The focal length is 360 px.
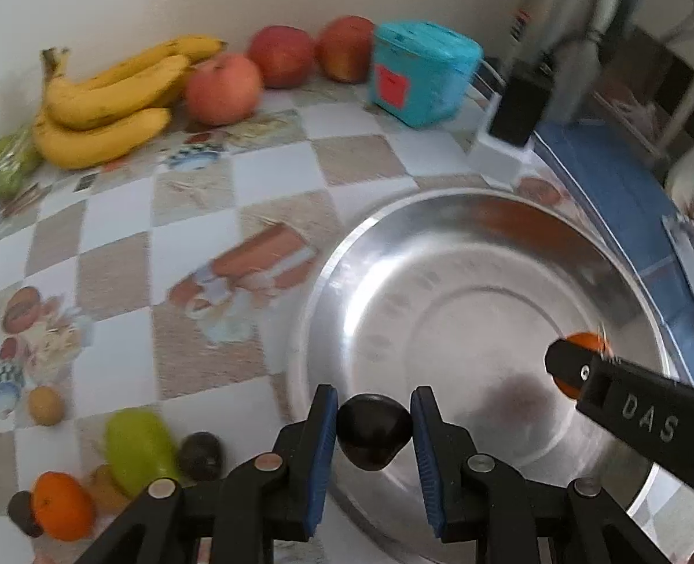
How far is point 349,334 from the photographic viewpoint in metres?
0.194

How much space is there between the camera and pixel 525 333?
205mm

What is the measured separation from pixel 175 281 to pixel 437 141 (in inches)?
9.78

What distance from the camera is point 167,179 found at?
25.8cm

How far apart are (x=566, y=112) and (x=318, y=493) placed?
472 mm

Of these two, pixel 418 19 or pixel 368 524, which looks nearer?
pixel 368 524

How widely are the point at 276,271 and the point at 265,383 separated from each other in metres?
0.070

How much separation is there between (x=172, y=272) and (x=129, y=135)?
0.162 m

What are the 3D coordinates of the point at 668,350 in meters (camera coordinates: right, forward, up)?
(0.263, 0.198, -0.052)

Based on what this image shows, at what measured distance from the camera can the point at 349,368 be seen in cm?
18.6

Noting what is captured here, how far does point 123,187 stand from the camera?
252 millimetres

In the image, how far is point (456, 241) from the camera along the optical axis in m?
0.232

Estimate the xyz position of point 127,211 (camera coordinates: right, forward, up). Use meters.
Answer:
(-0.174, 0.239, 0.057)

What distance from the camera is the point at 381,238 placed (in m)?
0.209

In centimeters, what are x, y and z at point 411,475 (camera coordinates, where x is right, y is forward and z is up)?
(3.2, 16.0, -9.8)

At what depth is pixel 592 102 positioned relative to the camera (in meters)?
0.419

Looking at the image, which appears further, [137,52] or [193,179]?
[137,52]

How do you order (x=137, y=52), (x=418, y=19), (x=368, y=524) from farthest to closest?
(x=418, y=19) → (x=137, y=52) → (x=368, y=524)

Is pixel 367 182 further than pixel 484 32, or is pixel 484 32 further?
pixel 484 32

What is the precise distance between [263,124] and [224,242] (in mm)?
138

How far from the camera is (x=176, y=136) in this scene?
0.962 ft

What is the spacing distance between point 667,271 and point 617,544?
33.7cm

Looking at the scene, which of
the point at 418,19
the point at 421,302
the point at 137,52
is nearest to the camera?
the point at 421,302
